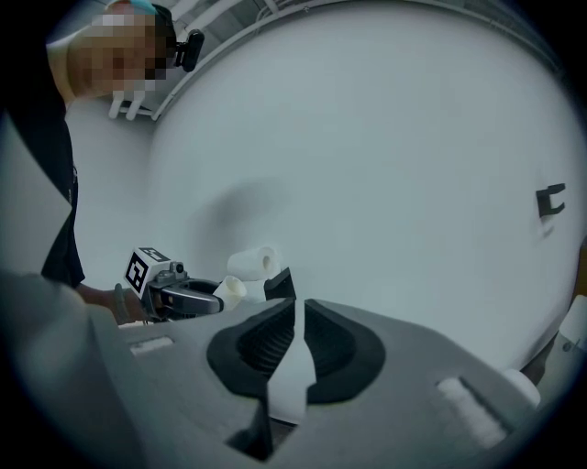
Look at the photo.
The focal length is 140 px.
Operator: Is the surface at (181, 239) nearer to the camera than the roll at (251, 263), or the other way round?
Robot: roll at (251, 263)
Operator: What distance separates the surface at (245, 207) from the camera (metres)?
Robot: 0.430
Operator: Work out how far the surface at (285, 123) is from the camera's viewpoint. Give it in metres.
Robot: 0.386
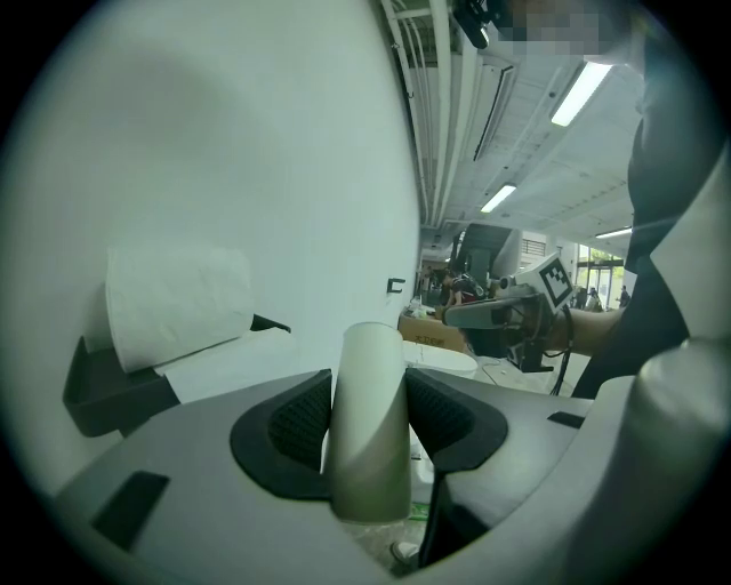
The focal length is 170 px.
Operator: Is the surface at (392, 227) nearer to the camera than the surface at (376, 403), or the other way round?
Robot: surface at (376, 403)
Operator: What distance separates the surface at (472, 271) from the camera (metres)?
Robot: 4.840
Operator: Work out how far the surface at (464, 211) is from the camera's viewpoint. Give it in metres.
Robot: 4.040
